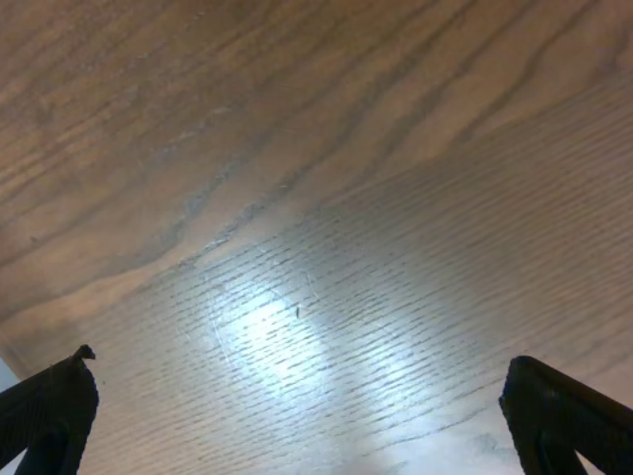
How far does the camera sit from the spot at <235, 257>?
22.7 centimeters.
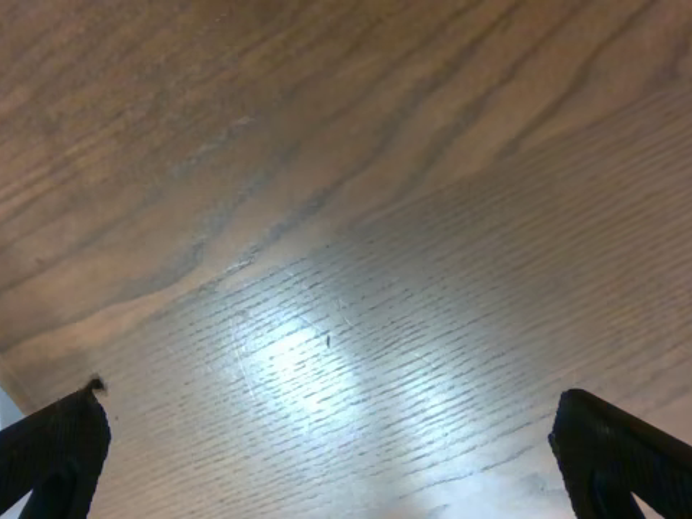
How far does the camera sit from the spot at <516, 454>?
26.9 centimeters.
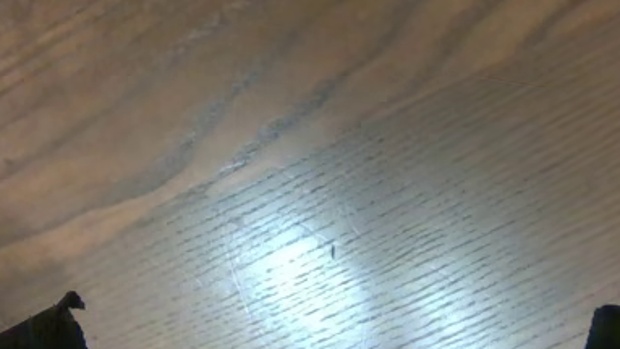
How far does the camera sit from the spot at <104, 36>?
20.9 centimeters.
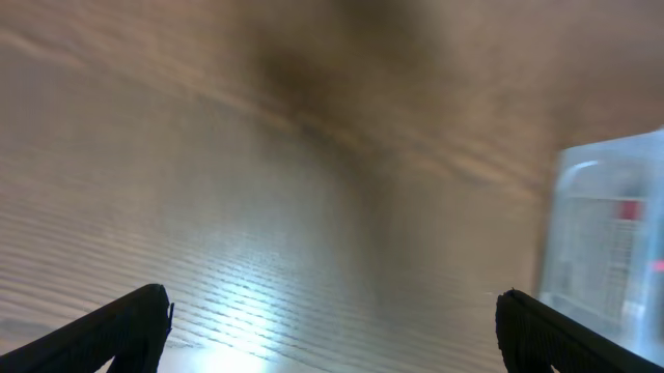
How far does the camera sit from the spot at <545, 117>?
29.0 centimeters.
